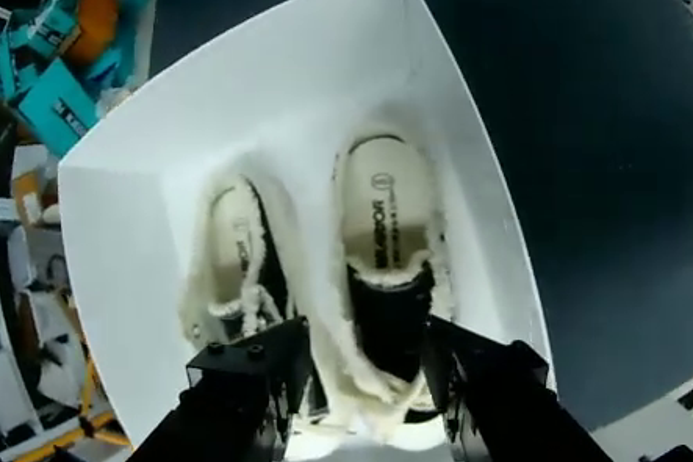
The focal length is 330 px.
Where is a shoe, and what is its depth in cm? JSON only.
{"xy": [254, 288], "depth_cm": 19.4}
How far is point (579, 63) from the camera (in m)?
0.24
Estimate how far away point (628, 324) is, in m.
0.23
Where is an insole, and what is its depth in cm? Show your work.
Location: (385, 174)
Edges: (343, 203), (432, 203)
Apparent size = 432 − 343 = 89 px
Actual size ≈ 6.6 cm
Depth = focal length × actual size / apparent size = 330 × 6.6 / 89 = 24.5 cm
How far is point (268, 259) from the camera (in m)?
0.23
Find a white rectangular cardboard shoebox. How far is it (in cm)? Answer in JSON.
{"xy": [351, 57], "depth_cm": 21.6}
